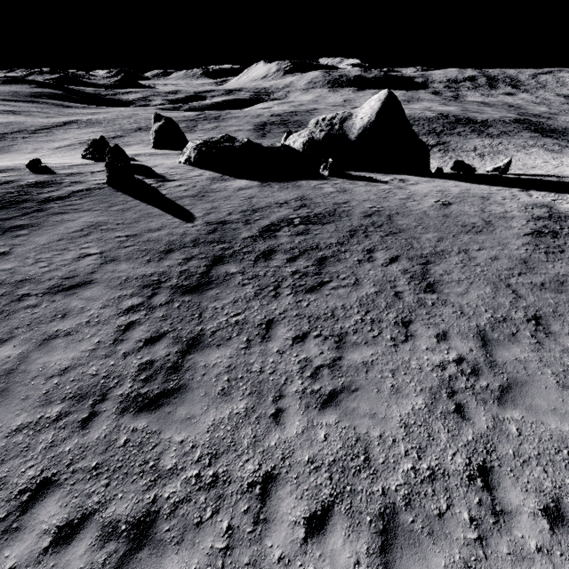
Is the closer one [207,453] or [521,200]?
[207,453]

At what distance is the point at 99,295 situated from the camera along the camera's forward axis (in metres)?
9.41

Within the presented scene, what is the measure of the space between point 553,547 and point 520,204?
18494 millimetres

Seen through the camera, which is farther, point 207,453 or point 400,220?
point 400,220

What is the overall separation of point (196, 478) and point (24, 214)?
15376 millimetres

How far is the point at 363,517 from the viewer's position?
4863 millimetres

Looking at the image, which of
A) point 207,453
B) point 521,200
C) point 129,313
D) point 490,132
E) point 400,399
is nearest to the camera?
point 207,453

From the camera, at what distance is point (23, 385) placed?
6.83m

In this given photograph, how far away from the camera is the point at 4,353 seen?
7.55 m

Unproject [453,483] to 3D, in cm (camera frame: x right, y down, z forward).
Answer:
(315, 369, 529)

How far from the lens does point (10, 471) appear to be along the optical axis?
539 cm

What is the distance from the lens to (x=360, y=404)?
21.5 ft

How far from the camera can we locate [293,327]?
843 cm

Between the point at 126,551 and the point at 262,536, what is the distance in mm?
2153

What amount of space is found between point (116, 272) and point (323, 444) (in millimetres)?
9099

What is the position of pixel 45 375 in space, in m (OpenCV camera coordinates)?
(-5.92, 2.26, 7.05)

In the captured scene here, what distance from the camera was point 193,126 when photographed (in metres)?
59.8

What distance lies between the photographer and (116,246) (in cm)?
1174

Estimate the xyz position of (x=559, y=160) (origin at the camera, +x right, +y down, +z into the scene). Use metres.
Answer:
(39.96, -18.01, 41.31)

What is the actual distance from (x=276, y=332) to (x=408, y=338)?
3.80 m

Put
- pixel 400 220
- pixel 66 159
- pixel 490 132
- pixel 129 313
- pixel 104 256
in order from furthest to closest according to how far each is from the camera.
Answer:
pixel 490 132 > pixel 66 159 > pixel 400 220 > pixel 104 256 > pixel 129 313

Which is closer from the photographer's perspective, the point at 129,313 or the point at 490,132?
the point at 129,313

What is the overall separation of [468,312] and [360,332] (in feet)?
12.3
